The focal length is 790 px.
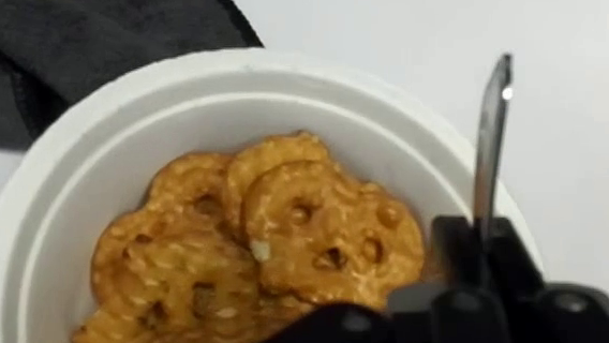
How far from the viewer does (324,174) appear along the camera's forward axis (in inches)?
9.49

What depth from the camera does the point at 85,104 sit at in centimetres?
21.8

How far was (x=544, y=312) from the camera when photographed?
0.409 feet

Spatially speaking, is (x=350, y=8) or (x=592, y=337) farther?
(x=350, y=8)

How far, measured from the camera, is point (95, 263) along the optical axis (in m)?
0.230

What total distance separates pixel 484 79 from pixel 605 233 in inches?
3.13

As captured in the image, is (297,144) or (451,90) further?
(451,90)

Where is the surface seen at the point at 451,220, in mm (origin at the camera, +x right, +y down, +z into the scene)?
(31, 10, 163)

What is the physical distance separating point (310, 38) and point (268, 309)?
0.133 metres

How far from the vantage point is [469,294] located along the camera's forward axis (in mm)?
128

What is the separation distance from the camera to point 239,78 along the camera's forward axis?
23.5 centimetres

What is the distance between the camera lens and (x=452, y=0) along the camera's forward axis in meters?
0.345

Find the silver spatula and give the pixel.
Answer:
[493, 135]

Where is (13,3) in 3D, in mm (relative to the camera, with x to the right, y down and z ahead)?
(-92, -53, 252)

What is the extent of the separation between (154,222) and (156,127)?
0.093ft

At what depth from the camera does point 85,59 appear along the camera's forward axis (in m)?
0.249

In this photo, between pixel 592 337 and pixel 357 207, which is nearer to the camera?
pixel 592 337
